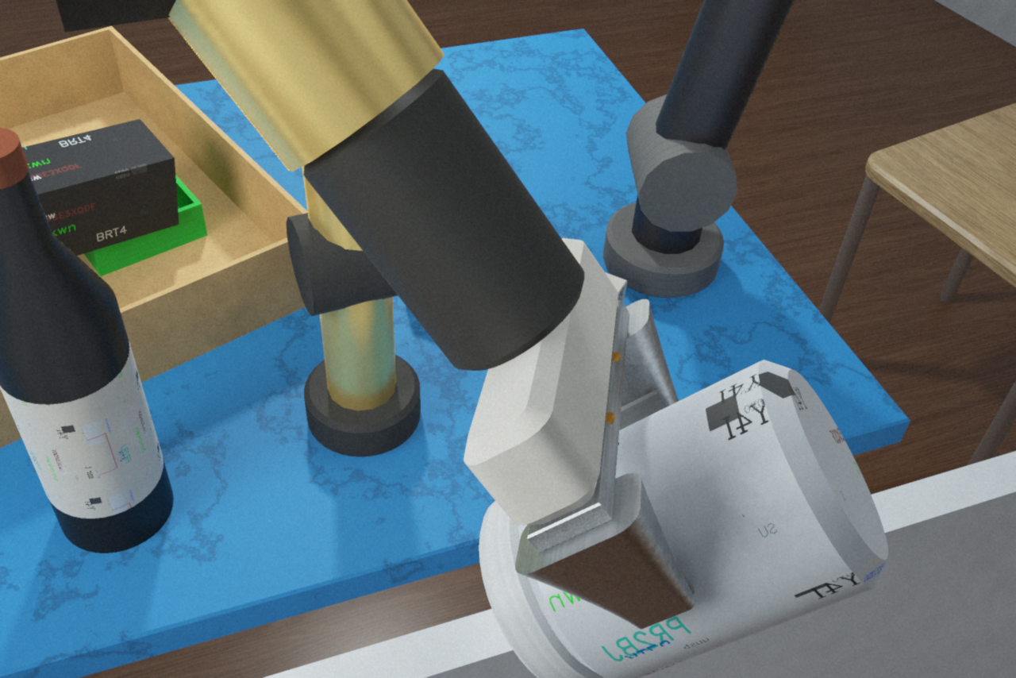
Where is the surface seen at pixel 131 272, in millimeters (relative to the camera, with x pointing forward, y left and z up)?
(895, 325, 57)

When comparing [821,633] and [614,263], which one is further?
[614,263]

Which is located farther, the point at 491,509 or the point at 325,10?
the point at 491,509

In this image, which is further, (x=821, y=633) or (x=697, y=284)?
(x=697, y=284)

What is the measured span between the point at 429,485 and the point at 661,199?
29.8cm

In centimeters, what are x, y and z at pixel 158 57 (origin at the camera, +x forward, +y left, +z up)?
(269.0, 90.7, 73.0)

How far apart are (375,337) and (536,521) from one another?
46.8 cm

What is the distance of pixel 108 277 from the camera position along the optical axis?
0.890m

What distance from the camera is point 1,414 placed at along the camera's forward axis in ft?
2.431

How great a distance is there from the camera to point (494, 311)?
26.7 centimetres

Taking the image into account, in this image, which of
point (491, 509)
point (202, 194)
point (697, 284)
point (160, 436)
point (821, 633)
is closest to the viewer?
point (491, 509)

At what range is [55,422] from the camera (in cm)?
60.4

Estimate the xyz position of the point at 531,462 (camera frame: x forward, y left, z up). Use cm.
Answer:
(24.5, -0.6, -2.9)

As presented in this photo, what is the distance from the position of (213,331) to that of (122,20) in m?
0.606

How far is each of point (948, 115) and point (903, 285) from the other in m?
0.742

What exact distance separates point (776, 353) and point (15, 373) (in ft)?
1.894

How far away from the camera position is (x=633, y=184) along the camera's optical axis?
1.028m

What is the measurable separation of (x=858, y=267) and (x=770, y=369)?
204.1cm

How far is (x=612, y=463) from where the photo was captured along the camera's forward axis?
0.270 metres

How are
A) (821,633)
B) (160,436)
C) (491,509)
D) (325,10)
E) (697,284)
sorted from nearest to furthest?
(325,10) < (491,509) < (821,633) < (160,436) < (697,284)

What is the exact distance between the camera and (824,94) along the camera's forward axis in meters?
2.723

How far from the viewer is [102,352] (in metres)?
0.592

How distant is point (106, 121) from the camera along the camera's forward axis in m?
1.056
